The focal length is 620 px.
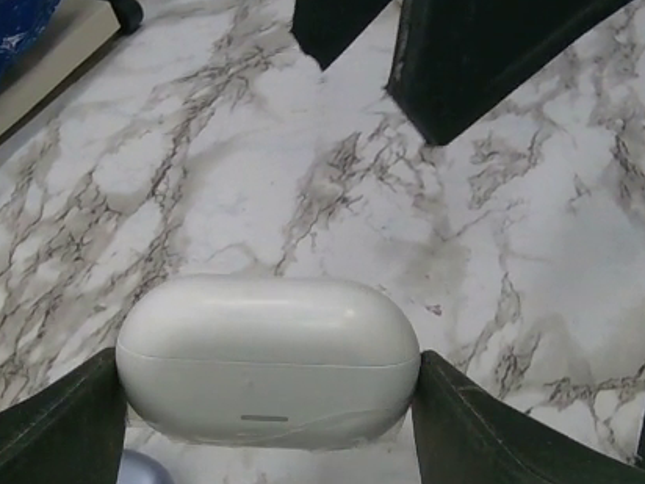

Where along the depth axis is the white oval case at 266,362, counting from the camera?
12.4 cm
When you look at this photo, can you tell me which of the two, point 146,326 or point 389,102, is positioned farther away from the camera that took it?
point 389,102
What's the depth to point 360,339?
12.5 cm
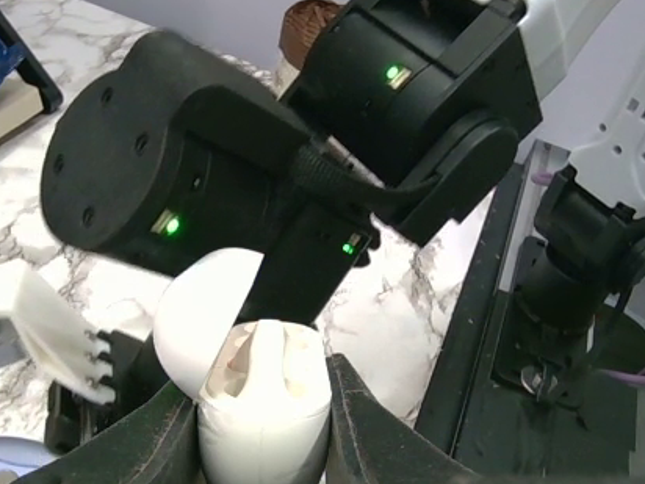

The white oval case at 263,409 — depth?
9.7 cm
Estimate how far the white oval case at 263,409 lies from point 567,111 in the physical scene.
73.4 cm
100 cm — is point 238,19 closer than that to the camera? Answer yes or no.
yes
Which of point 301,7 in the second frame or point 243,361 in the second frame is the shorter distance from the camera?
point 243,361 in the second frame
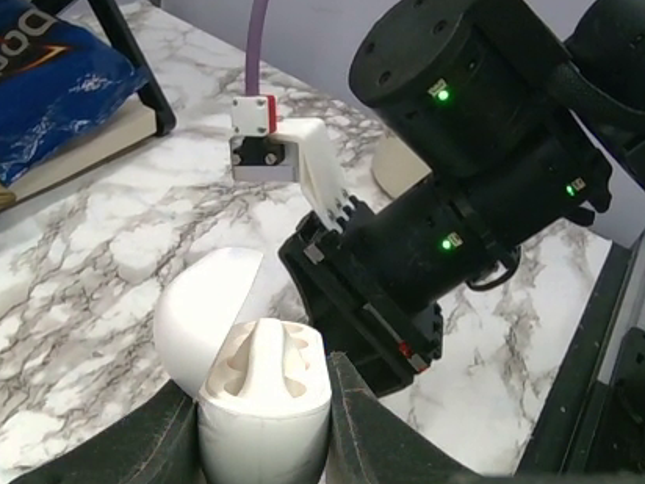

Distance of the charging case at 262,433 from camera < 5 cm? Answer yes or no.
no
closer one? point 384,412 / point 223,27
point 384,412
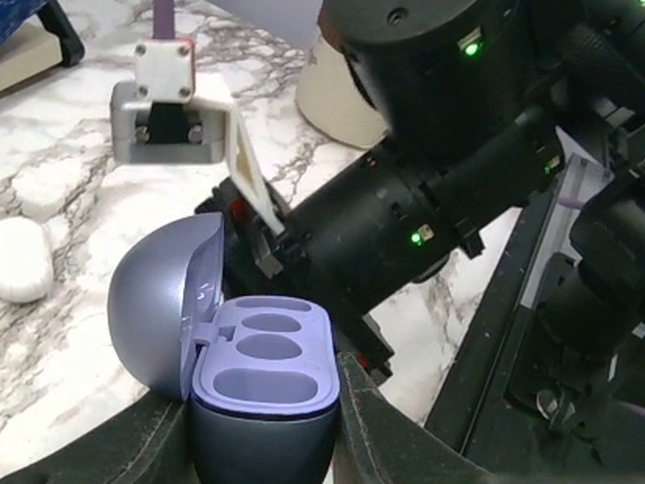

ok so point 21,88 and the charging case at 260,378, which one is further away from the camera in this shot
point 21,88
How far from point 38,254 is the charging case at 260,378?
32.5 cm
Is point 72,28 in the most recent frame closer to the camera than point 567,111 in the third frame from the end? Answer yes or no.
yes
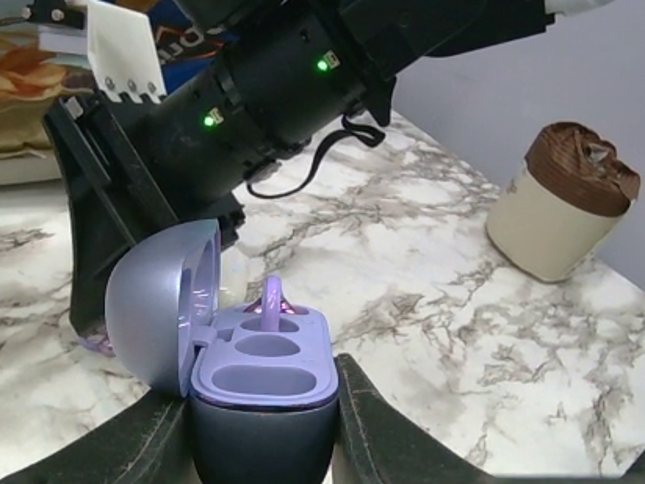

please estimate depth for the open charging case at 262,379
11.1 cm
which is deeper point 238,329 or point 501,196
point 501,196
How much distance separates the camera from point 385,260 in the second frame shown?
55.5 cm
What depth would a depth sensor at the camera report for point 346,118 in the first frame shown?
43.8 cm
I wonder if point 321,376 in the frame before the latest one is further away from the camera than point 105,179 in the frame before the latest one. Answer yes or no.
no
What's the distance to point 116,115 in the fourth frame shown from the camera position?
20.9 cm
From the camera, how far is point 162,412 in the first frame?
12.6 cm
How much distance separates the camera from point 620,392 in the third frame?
49.6 cm
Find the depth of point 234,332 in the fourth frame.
12.8 cm
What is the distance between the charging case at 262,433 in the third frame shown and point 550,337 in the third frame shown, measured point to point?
49.7 cm
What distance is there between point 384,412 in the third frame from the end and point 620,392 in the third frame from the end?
46.5 cm
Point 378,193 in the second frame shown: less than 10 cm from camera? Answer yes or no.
no
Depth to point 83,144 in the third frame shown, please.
53.2 cm
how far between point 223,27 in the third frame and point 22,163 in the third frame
50.0 cm
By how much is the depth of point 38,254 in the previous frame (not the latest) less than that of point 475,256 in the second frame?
20.6 cm
